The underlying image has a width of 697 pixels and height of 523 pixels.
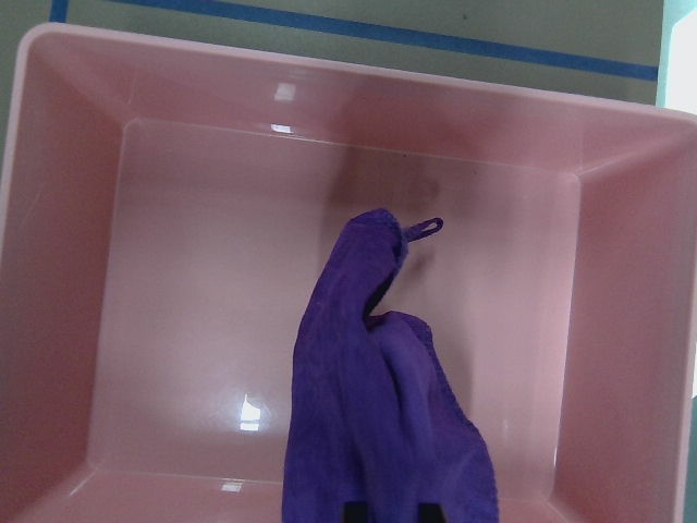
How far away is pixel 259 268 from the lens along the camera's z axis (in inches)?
12.73

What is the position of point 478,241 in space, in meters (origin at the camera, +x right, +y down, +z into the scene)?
(0.086, -0.012, 0.336)

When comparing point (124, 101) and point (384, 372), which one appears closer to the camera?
point (384, 372)

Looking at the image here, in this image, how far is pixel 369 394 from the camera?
16.5cm

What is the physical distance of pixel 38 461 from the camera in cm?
26.4

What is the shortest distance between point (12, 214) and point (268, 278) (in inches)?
5.70

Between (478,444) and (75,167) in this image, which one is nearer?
(478,444)

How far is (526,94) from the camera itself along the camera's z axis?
0.233 metres

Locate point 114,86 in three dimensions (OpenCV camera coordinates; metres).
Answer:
(-0.127, -0.094, 0.272)

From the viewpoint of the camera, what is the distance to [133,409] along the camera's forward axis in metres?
0.315

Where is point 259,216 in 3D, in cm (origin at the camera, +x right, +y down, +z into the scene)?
(-5.8, -2.8, 32.4)

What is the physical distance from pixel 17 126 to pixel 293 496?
7.49 inches

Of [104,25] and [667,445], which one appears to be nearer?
[667,445]

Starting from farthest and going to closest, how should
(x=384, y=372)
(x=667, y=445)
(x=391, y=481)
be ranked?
(x=667, y=445) → (x=384, y=372) → (x=391, y=481)

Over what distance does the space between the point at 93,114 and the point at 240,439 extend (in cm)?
21.1

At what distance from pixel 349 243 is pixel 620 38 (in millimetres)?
269

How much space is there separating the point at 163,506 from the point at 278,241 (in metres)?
0.171

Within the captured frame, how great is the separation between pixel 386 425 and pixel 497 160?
227mm

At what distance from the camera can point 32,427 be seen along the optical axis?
10.02 inches

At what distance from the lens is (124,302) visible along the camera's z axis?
31.5 cm

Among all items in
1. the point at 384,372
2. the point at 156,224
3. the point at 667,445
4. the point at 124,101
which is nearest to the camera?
the point at 384,372

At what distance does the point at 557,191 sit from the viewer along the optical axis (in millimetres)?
341

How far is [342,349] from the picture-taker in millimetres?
180
